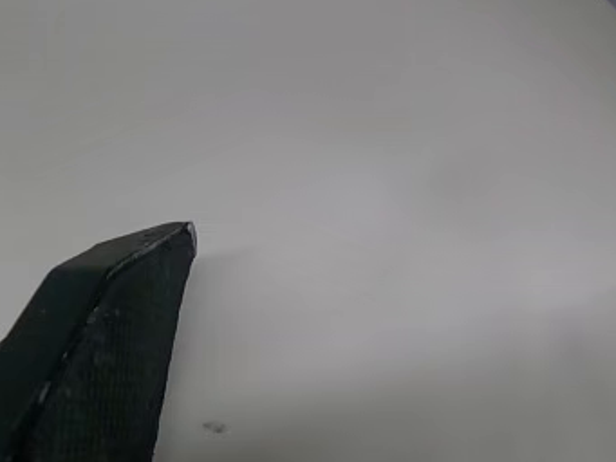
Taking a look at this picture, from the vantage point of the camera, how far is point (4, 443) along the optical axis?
2.39 inches

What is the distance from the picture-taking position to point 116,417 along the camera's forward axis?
0.077 meters

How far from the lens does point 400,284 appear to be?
0.408ft

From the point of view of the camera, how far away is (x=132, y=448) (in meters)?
0.082
